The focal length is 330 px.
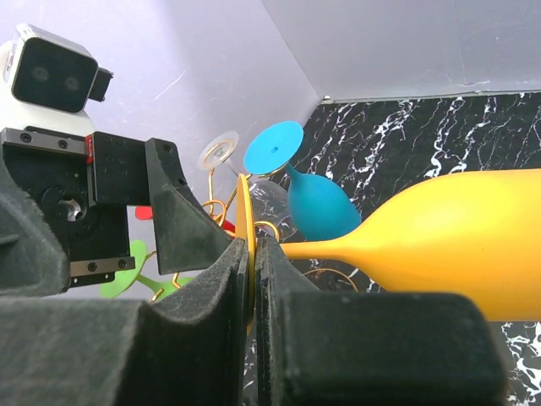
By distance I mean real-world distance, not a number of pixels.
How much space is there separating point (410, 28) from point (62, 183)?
0.684 m

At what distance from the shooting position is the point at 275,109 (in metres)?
0.880

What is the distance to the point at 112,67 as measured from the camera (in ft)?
2.015

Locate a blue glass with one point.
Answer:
[317,203]

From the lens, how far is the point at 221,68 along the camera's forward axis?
2.484ft

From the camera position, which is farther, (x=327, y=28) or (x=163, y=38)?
(x=327, y=28)

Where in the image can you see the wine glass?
[456, 237]

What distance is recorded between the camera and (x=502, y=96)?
60.7 cm

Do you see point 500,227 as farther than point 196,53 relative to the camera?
No

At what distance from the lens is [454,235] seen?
14.3 centimetres

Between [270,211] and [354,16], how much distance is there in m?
0.488

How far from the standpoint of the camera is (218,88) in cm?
76.2

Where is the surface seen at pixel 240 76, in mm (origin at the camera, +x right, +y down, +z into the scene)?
(-73, -309, 792)

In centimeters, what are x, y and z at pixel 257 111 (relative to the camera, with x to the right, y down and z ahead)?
(-3.5, -24.0, 84.3)

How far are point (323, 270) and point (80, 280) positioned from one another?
1.466 feet

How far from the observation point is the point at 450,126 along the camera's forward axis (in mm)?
635

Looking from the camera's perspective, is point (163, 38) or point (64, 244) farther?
point (163, 38)

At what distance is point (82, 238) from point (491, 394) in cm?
22.7

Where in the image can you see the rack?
(221, 210)

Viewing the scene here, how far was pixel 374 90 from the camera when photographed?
81.5 centimetres
